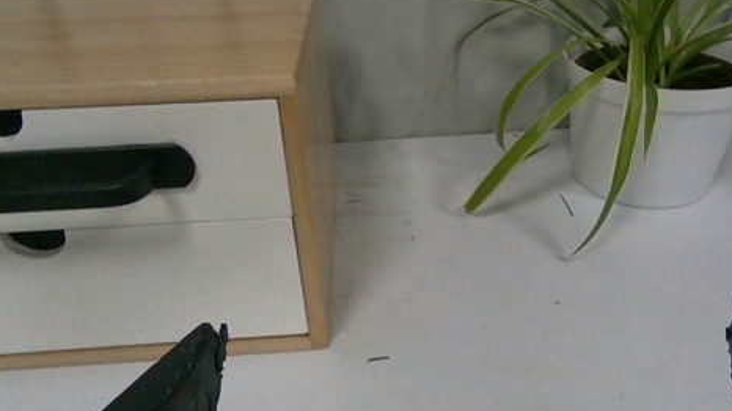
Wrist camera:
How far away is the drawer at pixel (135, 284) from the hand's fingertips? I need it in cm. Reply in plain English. Distance from the claw tips to the drawer at pixel (135, 284) is estimated at 36.2 cm.
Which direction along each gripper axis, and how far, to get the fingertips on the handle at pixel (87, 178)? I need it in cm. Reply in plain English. In the end effector's own frame, reaching the handle at pixel (87, 178) takes a move of 18.2 cm left, 9.9 cm down and 22.4 cm forward.
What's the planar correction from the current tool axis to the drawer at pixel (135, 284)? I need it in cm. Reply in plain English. Aligning the claw with the drawer at pixel (135, 284) in the gripper frame takes 18.3 cm left and 19.2 cm down.
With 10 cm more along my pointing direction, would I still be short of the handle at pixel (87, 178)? Yes.
